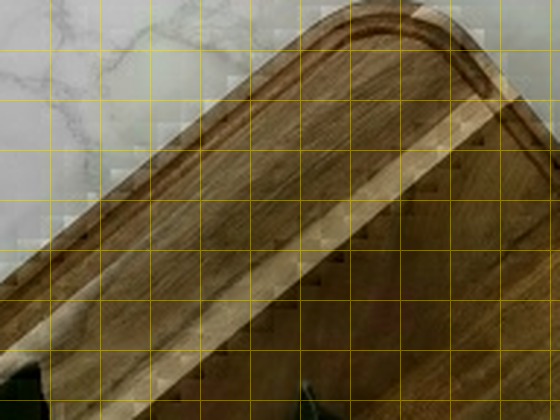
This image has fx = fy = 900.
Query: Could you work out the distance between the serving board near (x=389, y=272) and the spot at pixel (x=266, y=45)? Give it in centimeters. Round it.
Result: Around 13 cm
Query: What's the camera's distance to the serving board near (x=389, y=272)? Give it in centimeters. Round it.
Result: Around 44 cm
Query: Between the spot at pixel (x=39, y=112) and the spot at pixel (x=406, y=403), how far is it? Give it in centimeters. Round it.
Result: Around 23 cm
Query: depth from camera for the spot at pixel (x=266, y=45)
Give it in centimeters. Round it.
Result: Around 44 cm
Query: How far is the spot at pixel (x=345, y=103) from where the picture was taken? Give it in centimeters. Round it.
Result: Around 43 cm
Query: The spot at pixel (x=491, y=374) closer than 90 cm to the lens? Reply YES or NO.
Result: YES
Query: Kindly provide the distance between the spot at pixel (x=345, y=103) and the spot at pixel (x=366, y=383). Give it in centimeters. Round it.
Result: Around 14 cm
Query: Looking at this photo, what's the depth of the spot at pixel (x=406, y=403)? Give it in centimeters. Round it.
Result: Around 45 cm
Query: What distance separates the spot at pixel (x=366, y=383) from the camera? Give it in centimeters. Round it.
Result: Around 45 cm
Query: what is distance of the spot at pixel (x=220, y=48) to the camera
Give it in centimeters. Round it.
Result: Around 44 cm
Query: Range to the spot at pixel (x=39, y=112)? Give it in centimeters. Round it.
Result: Around 44 cm
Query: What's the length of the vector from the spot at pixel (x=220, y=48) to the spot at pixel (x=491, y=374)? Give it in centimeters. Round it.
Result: Around 21 cm
